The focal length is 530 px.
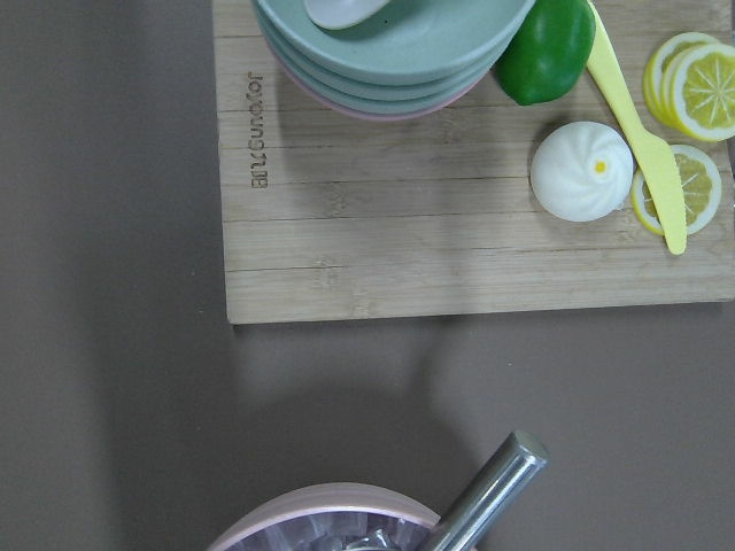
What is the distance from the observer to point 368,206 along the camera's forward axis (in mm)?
332

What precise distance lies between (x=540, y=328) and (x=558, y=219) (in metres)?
0.07

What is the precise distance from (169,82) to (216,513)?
0.28m

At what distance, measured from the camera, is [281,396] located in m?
0.35

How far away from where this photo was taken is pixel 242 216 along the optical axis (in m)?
0.33

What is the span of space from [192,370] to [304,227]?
0.12 m

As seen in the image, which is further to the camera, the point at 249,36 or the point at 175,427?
the point at 175,427

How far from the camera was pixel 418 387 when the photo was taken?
0.35 meters

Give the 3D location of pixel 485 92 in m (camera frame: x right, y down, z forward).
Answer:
(0.073, -0.113, 0.332)

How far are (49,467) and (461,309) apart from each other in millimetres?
287

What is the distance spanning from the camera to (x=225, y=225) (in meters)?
0.33

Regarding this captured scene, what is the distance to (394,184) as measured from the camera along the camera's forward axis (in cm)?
33.2

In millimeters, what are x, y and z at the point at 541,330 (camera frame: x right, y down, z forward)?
(116, 38, 357)

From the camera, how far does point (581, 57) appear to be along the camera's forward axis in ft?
0.96

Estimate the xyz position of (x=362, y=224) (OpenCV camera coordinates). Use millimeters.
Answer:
(-4, -31, 333)

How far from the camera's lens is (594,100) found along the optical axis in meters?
0.34

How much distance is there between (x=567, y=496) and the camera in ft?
1.19

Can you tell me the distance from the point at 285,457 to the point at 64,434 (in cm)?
14.4

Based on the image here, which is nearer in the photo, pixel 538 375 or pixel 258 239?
pixel 258 239

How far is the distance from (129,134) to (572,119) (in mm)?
282
